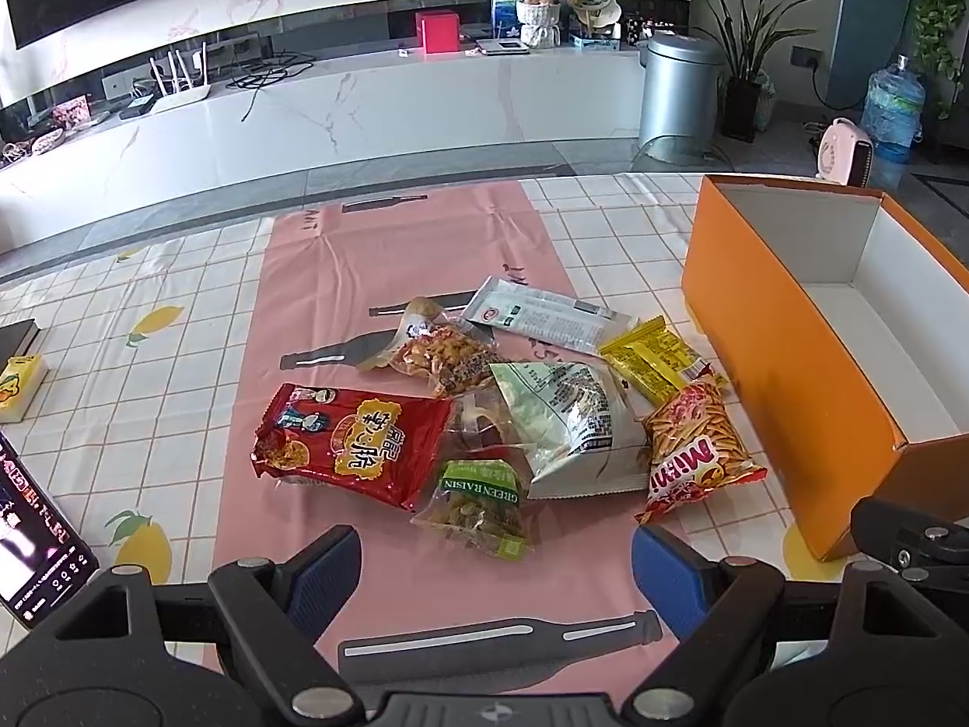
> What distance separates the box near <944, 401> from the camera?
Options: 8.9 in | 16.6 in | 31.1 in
16.6 in
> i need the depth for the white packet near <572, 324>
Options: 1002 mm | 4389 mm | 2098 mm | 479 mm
479 mm
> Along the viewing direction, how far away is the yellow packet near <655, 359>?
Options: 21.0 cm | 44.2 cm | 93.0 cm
44.2 cm
